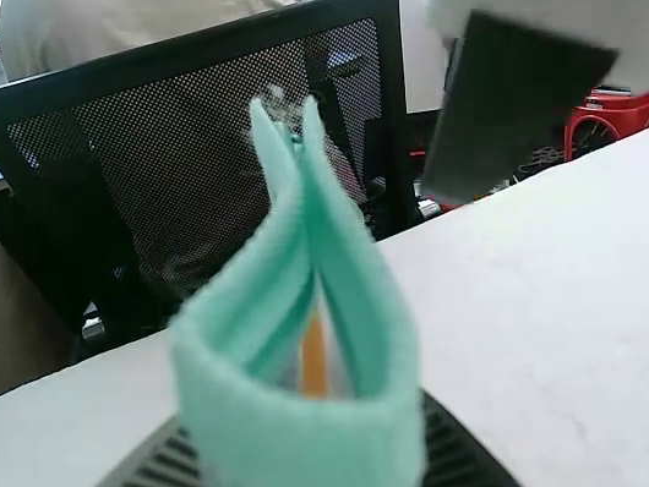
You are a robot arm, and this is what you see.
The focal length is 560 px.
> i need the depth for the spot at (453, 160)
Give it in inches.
4.6 inches from the camera.
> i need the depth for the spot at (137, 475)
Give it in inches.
4.8 inches from the camera.
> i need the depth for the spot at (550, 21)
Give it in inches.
3.5 inches from the camera.
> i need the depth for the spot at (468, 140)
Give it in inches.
4.4 inches from the camera.
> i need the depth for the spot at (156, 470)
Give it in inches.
4.9 inches from the camera.
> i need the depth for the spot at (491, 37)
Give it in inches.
3.6 inches from the camera.
